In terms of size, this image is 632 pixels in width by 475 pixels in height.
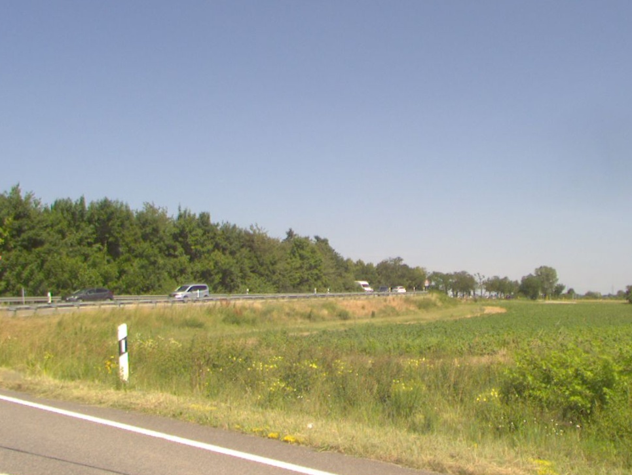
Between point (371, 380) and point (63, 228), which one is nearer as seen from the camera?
point (371, 380)

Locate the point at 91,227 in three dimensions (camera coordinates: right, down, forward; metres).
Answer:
(-22.58, -0.91, 65.71)

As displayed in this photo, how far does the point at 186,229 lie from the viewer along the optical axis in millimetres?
72823

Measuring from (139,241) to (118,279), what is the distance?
8053 millimetres

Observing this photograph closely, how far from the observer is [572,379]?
8.25m

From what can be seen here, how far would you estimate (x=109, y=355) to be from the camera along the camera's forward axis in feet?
45.3

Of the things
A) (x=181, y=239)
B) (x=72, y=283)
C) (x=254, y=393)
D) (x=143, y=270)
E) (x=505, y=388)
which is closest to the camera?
(x=505, y=388)

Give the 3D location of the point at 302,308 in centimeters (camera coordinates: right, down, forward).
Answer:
(-128, 673, 6307)

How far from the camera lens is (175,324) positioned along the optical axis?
140 ft

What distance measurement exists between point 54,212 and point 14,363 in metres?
52.4

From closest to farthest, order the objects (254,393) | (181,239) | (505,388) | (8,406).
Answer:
1. (8,406)
2. (505,388)
3. (254,393)
4. (181,239)

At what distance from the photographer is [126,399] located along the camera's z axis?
889 centimetres

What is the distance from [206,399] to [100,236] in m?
63.9

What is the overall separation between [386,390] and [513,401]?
1898 mm

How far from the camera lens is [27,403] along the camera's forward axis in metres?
8.77

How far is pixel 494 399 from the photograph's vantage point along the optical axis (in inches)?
340

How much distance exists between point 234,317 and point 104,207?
85.8ft

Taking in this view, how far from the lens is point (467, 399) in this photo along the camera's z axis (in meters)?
9.44

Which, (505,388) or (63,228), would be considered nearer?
(505,388)

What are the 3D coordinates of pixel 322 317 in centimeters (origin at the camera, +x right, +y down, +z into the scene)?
(65, 751, 6179)

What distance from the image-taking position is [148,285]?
2608 inches

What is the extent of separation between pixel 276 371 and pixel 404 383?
4024 mm

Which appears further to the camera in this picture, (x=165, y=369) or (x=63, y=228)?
(x=63, y=228)
